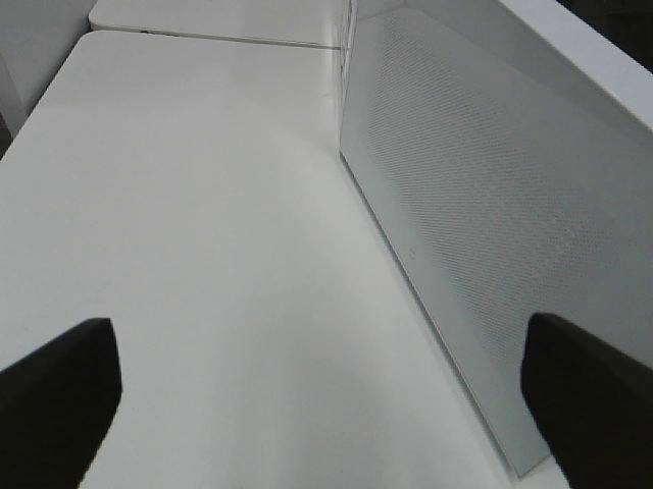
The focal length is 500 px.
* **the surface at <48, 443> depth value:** 9.1 centimeters.
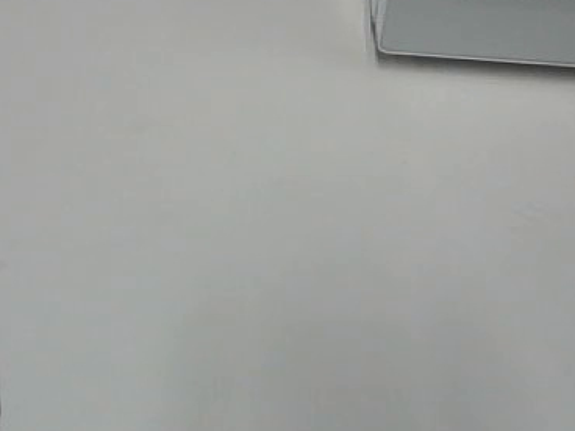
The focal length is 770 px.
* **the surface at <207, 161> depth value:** 46.6 centimeters.
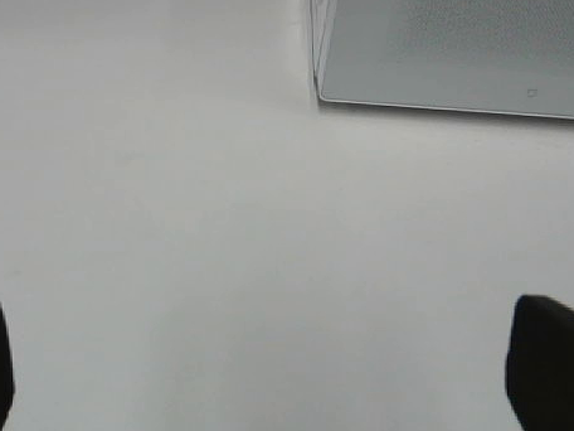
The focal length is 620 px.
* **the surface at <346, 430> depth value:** 36.2 centimeters.
